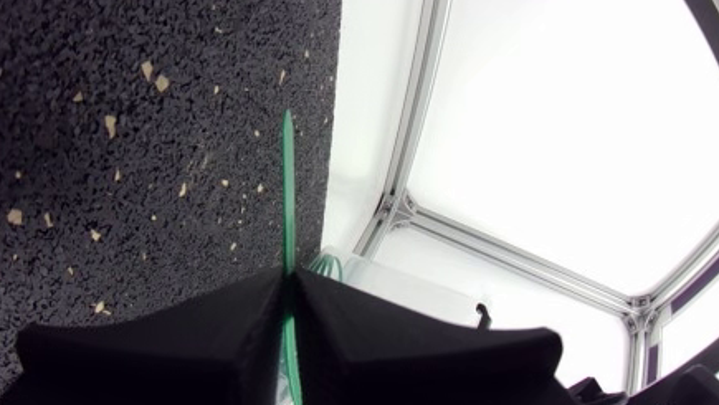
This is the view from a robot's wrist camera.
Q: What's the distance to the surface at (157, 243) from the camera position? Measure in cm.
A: 13.4
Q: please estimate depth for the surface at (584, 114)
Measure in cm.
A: 55.6
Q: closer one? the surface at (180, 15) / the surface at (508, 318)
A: surface at (180, 15)
